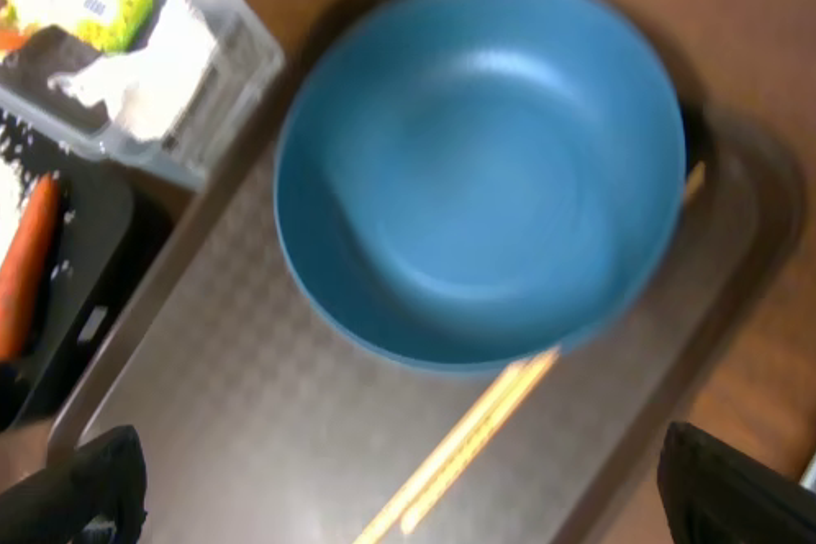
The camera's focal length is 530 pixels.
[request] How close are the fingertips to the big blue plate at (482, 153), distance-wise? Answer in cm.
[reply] ~23.8 cm.
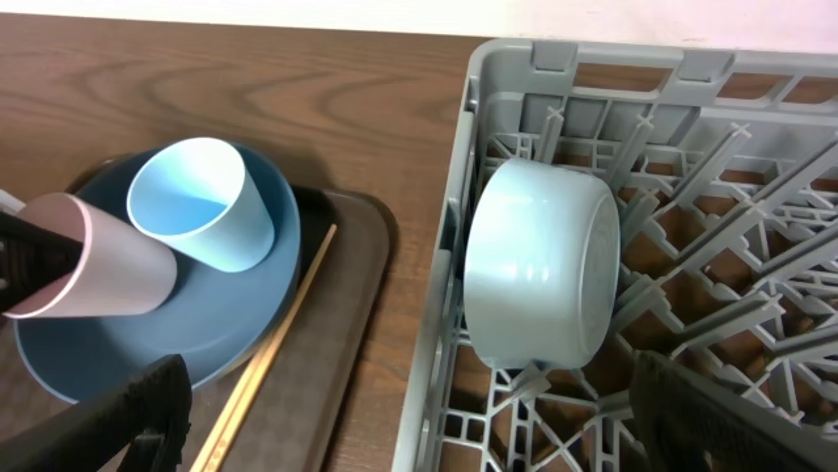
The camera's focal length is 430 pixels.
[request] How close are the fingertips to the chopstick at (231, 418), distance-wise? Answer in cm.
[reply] ~23.9 cm.
